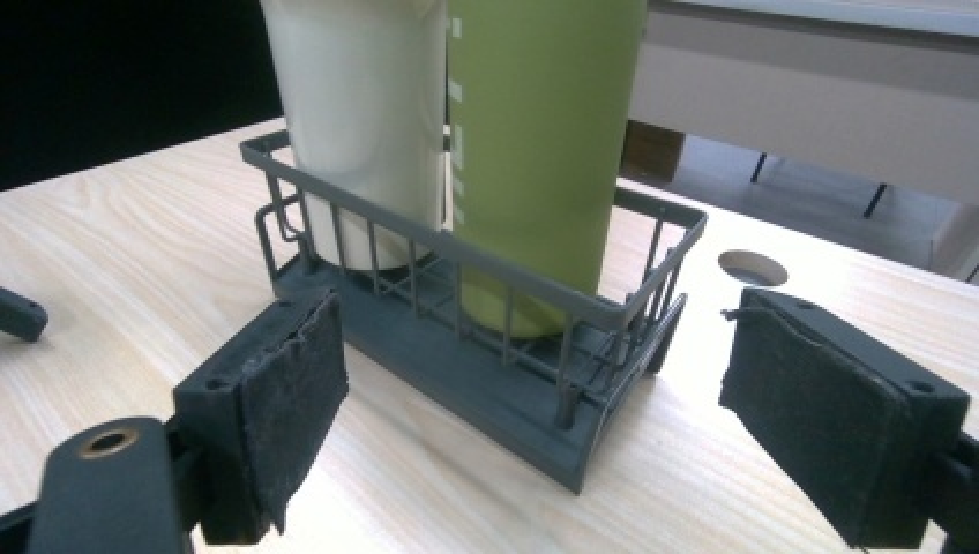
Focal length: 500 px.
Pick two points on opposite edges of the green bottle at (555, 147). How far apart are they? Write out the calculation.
Actual size: about 6.3 cm
Edges: (453, 147), (619, 147)
Apparent size = 619 - 453 = 166 px
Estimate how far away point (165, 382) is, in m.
0.270
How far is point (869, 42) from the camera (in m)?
1.221
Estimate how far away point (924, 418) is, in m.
0.061
